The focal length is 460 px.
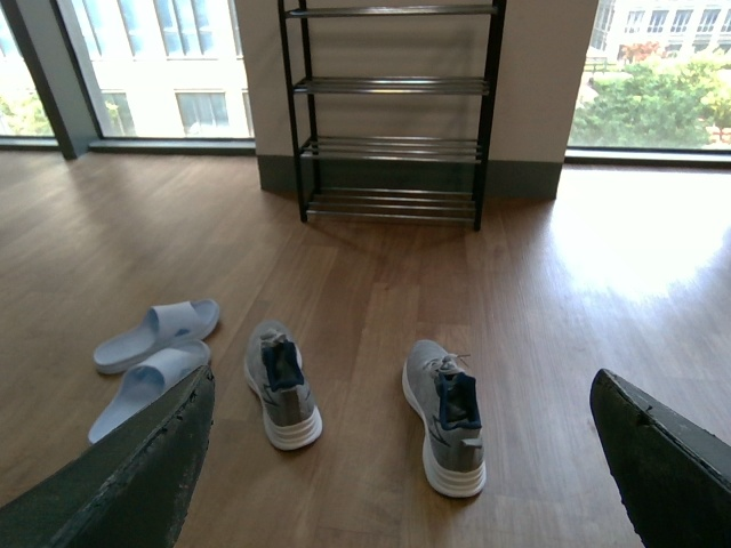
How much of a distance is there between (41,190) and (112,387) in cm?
98.4

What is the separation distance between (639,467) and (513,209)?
129.3 centimetres

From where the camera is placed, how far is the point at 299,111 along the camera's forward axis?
4.098 ft

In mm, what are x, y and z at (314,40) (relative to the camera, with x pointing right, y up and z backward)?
(-127, 596, -1126)

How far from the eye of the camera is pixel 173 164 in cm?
158.4

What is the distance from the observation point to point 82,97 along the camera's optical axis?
1.658 m

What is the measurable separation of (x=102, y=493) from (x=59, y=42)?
6.507 feet

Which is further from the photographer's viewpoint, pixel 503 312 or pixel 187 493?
pixel 503 312

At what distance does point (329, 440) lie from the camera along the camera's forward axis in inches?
26.46

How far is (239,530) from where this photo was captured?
56.6 cm

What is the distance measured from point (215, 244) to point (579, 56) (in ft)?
3.250

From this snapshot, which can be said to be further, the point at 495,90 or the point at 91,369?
the point at 495,90

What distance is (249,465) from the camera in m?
0.642

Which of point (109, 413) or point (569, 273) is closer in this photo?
point (109, 413)

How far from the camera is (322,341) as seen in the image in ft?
2.758

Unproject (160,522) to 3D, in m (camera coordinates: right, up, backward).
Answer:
(-0.035, -0.042, -0.078)

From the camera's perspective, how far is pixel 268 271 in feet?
3.398

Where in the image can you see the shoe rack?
(394, 112)
